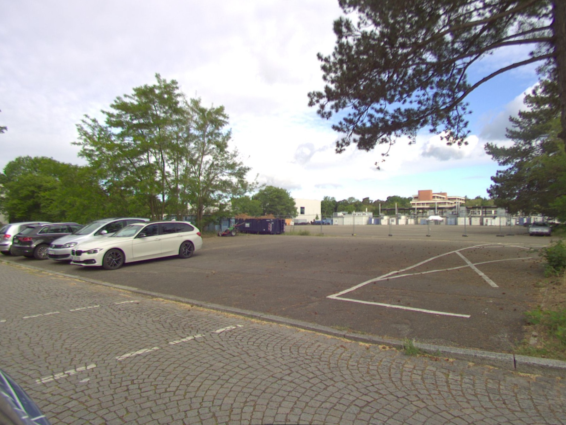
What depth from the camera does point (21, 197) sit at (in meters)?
71.7

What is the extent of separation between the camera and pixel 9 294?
7579 mm

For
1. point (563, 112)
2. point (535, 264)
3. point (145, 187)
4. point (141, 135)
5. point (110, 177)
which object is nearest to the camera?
point (563, 112)

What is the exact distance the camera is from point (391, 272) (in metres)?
9.22

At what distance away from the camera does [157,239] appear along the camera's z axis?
12.5 meters

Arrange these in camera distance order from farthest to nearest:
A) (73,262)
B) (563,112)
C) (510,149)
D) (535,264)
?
(510,149) > (73,262) > (535,264) > (563,112)

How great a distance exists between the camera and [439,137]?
14800 millimetres

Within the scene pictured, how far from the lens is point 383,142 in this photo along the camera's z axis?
42.4 ft

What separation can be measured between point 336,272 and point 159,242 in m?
6.47

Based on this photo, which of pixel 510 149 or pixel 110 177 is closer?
pixel 110 177

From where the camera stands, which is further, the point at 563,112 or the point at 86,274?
the point at 86,274

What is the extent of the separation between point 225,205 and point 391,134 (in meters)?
16.1

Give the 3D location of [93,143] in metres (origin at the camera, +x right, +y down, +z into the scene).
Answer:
(-10.05, -3.56, 18.93)

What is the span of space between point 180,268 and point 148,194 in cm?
1030

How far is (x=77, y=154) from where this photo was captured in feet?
67.7

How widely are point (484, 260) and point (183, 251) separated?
10400 mm

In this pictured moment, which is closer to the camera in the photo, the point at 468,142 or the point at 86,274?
the point at 86,274

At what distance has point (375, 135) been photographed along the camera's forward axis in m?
12.5

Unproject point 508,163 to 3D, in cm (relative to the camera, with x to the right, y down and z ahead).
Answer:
(2663, -566, 4128)

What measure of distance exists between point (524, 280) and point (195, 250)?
10733 millimetres

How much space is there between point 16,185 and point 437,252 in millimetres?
85623

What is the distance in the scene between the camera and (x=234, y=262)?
12142 millimetres

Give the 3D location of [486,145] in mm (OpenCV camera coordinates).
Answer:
(25213, -8028, 43148)
